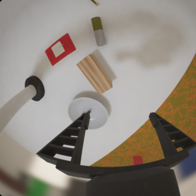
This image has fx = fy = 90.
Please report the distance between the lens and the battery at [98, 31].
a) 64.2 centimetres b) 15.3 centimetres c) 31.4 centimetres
b
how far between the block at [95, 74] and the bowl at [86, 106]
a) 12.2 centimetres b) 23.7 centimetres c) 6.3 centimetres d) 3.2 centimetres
a
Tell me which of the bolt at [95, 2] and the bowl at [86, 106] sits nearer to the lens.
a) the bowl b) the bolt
b
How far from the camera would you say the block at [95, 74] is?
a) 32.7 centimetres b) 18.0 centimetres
b
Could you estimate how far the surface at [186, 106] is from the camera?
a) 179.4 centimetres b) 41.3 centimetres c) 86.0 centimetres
c
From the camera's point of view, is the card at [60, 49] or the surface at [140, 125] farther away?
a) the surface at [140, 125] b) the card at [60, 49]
a
